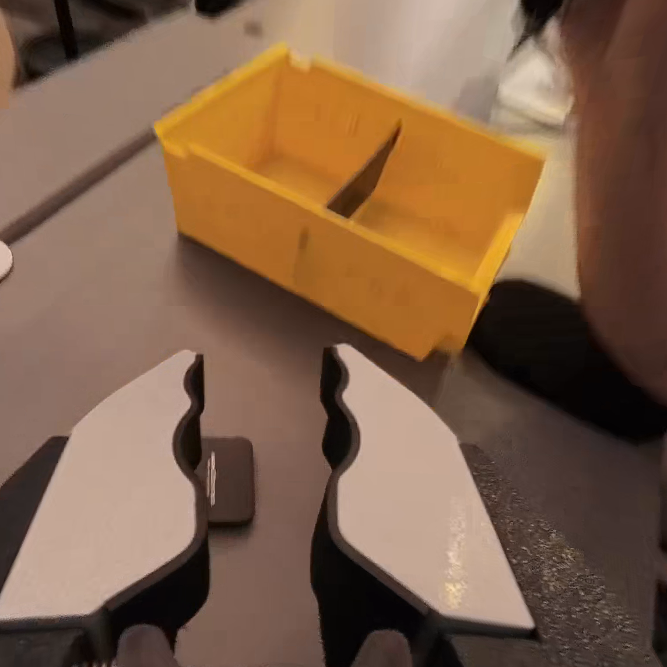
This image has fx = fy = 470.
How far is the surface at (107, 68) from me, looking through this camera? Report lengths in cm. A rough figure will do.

Roughly 61 centimeters.

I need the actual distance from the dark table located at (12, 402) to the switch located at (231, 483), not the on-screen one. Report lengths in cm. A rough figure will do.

Around 17 centimeters.

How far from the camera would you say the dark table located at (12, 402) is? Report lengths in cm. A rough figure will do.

31 centimeters or so.

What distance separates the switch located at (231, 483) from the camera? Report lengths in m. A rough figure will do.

Close to 0.31 meters.

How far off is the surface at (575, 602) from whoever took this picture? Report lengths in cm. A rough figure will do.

Close to 7 centimeters.

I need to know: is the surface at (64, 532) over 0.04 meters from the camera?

yep

